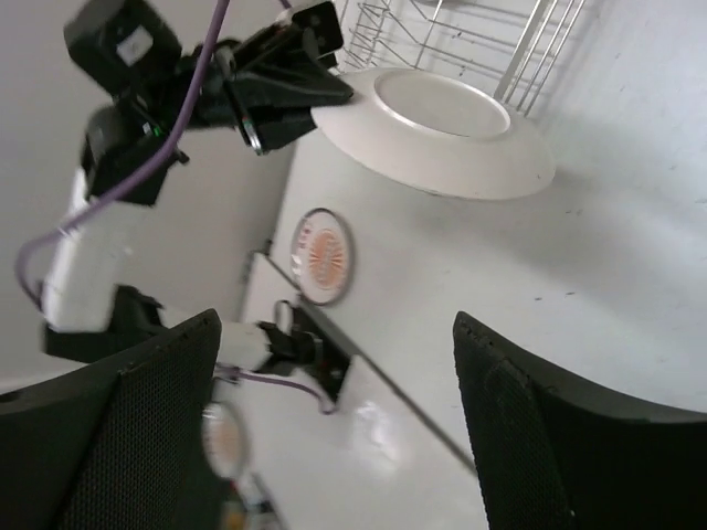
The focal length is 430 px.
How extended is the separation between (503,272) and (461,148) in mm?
302

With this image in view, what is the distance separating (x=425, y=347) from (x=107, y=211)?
439 mm

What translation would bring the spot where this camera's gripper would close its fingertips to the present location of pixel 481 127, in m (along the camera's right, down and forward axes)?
(0.094, -0.115, 0.146)

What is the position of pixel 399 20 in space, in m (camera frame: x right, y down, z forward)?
(0.069, -0.382, 0.653)

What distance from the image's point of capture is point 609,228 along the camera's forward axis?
1.440 feet

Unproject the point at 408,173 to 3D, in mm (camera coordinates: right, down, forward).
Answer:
(31, -56, 247)

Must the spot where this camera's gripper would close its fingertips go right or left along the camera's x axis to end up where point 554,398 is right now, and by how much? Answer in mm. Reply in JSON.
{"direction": "right", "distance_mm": 42}

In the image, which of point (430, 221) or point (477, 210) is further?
point (430, 221)

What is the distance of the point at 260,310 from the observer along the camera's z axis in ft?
3.314

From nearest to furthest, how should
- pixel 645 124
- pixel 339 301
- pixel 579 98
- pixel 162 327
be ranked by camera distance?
pixel 645 124 → pixel 579 98 → pixel 162 327 → pixel 339 301

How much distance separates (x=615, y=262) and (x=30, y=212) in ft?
2.862

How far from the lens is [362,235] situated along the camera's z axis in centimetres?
73.2

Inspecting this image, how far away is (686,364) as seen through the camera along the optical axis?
0.391 m

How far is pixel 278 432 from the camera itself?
96.2 cm

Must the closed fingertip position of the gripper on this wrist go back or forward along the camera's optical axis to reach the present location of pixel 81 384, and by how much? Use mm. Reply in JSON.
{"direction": "back", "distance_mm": 67}

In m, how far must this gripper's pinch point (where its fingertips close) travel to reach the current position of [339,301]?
0.637

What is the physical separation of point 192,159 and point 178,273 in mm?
261

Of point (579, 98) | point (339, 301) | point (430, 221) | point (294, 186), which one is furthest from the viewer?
point (294, 186)

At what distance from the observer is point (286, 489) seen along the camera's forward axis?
3.100 feet

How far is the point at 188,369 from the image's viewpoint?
12.0 cm

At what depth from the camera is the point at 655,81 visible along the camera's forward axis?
40.5 centimetres

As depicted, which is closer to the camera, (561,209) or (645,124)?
(645,124)

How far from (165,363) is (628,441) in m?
0.096

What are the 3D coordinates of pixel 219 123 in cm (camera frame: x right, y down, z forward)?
(-11.3, -12.5, 36.1)

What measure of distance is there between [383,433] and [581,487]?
0.671 meters

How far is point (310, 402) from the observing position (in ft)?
2.816

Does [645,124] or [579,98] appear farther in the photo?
[579,98]
